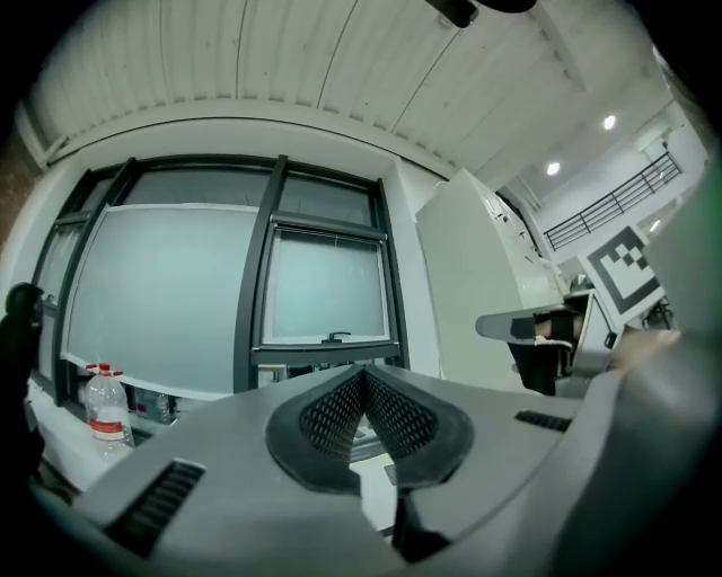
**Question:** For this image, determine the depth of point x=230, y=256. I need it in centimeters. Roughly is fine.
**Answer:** About 87 centimeters.

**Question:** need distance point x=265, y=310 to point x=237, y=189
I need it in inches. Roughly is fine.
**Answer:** About 41 inches.

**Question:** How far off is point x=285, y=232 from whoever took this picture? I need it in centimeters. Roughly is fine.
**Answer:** About 107 centimeters.

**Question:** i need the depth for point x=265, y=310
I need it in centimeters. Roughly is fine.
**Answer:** About 87 centimeters.

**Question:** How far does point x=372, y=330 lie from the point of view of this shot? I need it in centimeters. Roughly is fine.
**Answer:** About 109 centimeters.

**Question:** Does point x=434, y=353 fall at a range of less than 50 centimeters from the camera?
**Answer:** No.

